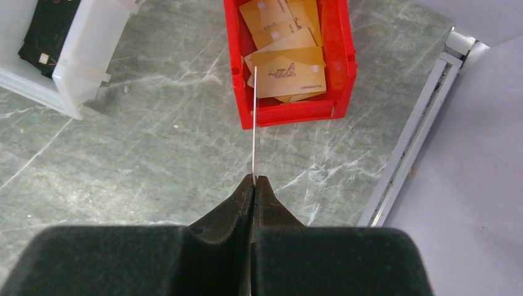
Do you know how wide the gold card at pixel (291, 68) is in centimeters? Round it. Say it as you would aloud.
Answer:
five centimetres
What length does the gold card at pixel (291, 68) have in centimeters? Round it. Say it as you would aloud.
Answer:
eight centimetres
